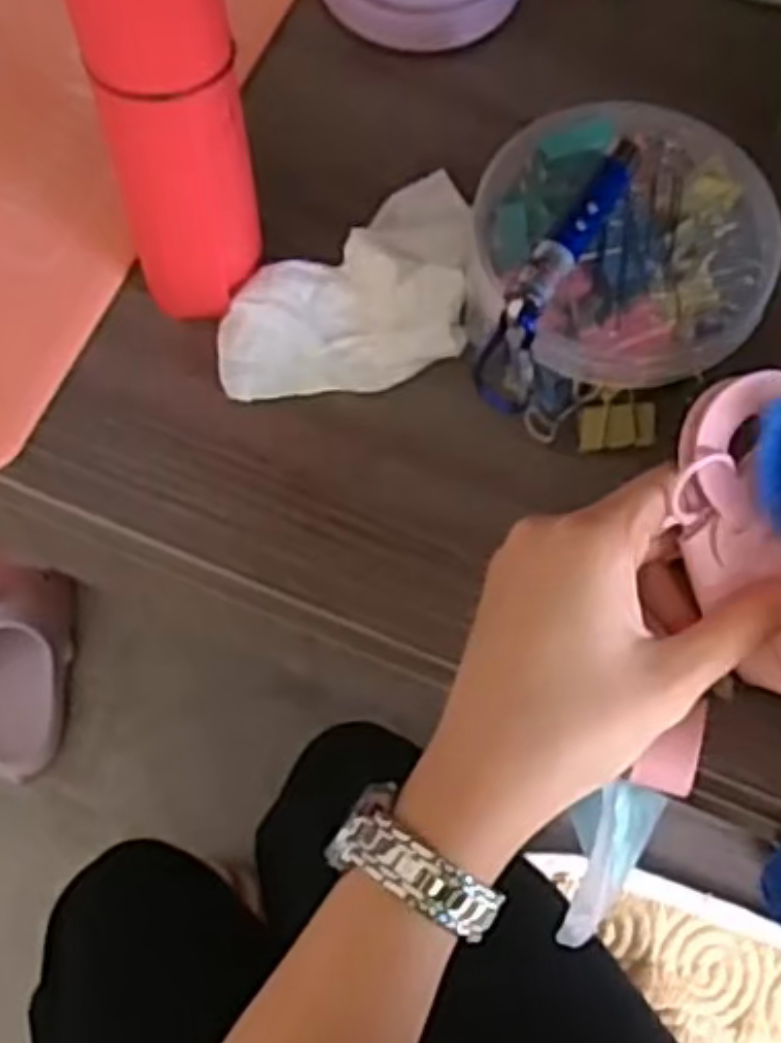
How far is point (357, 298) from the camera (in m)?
0.40
